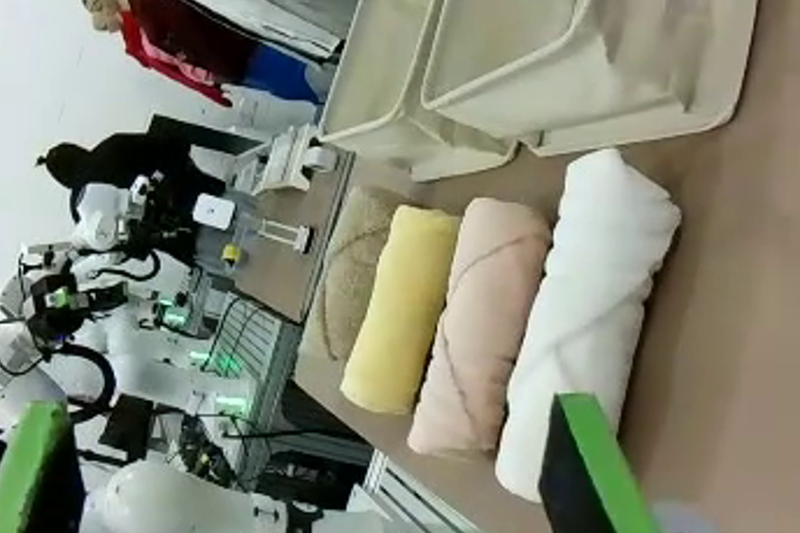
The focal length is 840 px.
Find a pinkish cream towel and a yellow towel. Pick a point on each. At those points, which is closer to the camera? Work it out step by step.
Pinkish cream towel: at (505, 236), depth ≈ 66.5 cm
Yellow towel: at (387, 361), depth ≈ 82.5 cm
Comparison: 66.5 < 82.5
Closer: pinkish cream towel
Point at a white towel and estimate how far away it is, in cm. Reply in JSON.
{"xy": [615, 229], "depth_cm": 50.9}
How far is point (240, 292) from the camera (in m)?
2.964
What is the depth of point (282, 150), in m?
2.789
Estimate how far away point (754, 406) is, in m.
0.419
